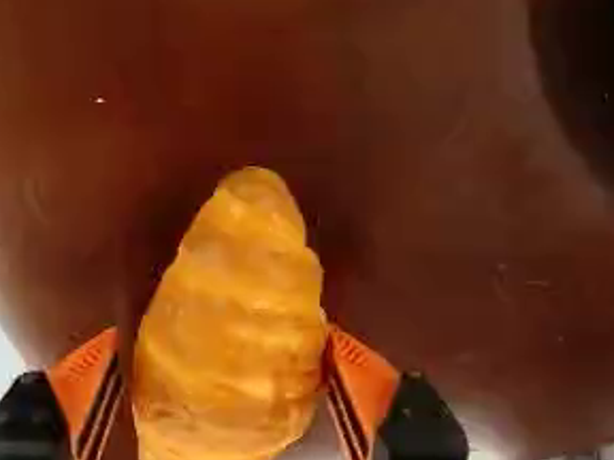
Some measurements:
In this picture, how far from the camera is point (591, 233)?
A. 0.112 meters
B. 0.202 meters
B

Quick one: depth of point (137, 150)?
A. 0.050 meters
B. 0.075 meters
C. 0.172 meters
D. 0.114 meters
C

I need to know which of point (463, 329) and point (280, 378) is farther from the camera.
A. point (463, 329)
B. point (280, 378)
A

Please tell me the depth of point (105, 397) as seen from the camera.
A. 0.348 meters
B. 0.165 meters
B

How far away does point (288, 263) sit from the point where this was shot?
A. 0.304 meters
B. 0.162 meters
B

Can you estimate how far point (288, 263) is from point (591, 233)?
A. 0.191 meters
B. 0.322 meters
C. 0.114 meters
D. 0.542 meters
C

